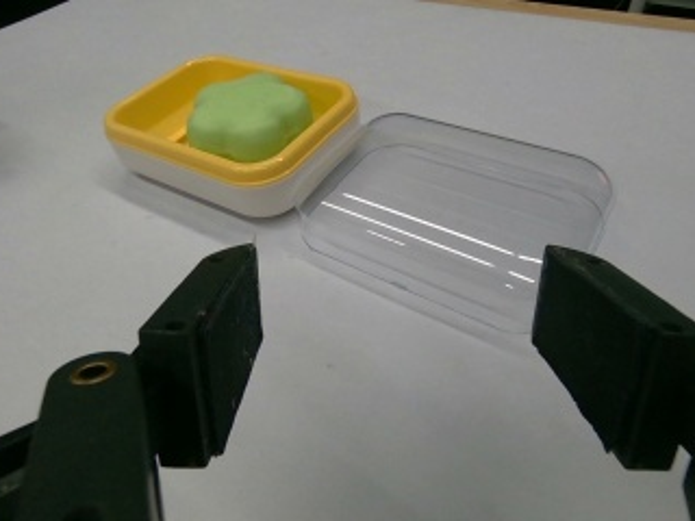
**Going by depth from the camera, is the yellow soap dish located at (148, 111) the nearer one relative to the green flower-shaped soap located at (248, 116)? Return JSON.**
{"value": false}

